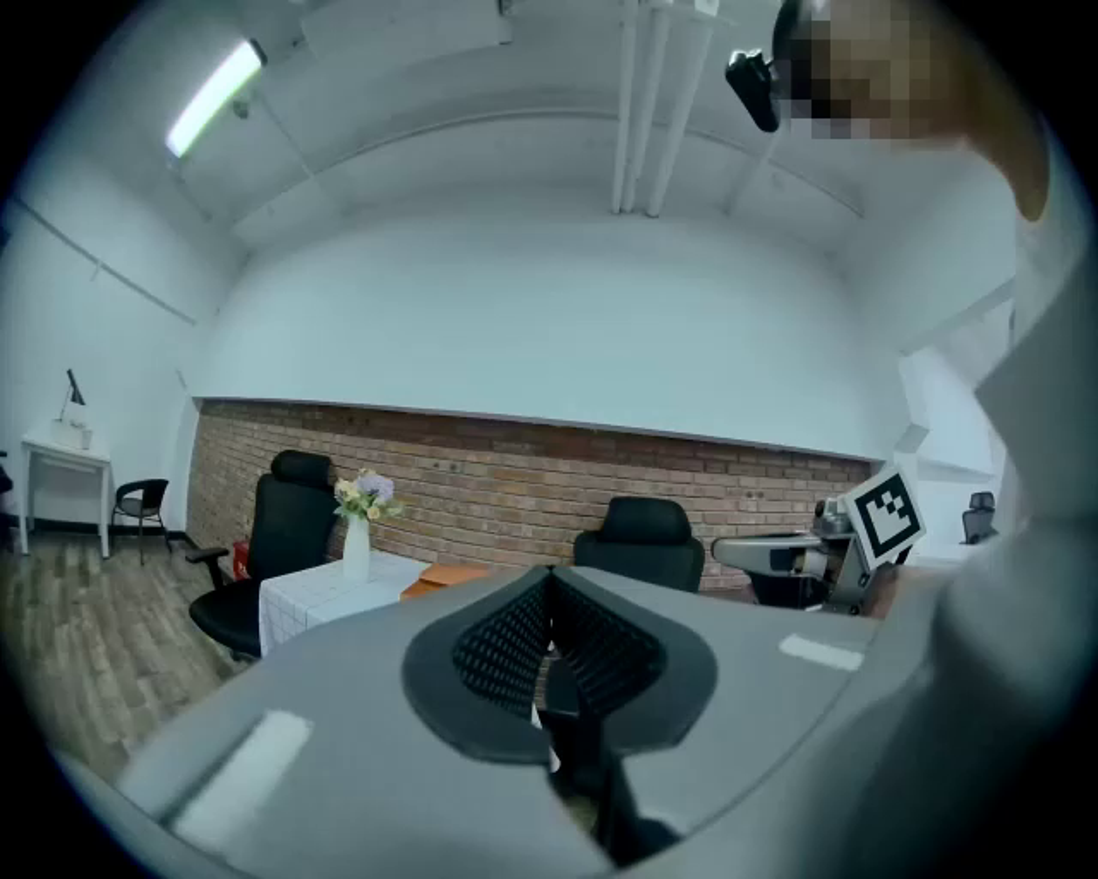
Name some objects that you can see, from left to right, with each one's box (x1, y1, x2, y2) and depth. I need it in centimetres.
- flower bouquet: [335, 469, 403, 582], 73.3 cm
- white flower vase: [343, 517, 371, 582], 70.9 cm
- black office chair: [539, 498, 705, 795], 89.9 cm
- black armchair: [575, 498, 705, 592], 90.0 cm

